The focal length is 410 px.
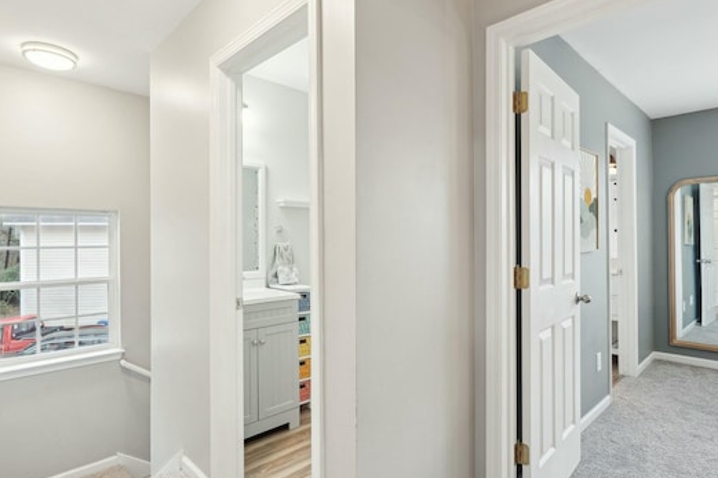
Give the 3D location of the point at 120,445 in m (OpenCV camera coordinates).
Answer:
(-1.94, 1.68, 3.40)

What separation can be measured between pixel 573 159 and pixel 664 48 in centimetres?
130

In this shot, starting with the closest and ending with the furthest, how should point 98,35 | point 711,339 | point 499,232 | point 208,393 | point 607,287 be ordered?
point 499,232
point 208,393
point 98,35
point 607,287
point 711,339

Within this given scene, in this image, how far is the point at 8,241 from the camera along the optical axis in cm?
309

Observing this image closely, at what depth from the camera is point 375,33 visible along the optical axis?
1363 mm

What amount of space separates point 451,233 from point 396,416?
28.7 inches

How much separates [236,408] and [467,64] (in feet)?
6.39

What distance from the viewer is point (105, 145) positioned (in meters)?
3.41

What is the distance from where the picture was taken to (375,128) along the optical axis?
137 cm

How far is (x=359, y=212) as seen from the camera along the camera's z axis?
4.34ft

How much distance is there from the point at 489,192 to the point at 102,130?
323 centimetres

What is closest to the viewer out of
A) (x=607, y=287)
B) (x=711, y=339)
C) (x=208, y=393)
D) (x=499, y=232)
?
(x=499, y=232)

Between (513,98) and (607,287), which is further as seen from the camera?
(607,287)

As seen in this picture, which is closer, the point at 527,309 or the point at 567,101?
the point at 527,309

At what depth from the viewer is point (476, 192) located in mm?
1755

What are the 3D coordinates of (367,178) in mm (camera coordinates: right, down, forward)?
(29, -201, 1348)

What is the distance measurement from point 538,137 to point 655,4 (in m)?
1.23

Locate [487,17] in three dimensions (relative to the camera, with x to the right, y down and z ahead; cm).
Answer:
(55, -94, 172)

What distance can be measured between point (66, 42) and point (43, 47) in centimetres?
18

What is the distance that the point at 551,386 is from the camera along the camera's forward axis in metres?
1.93

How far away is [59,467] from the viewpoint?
3.12m

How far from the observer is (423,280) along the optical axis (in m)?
1.54

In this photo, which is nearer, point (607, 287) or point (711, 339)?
point (607, 287)
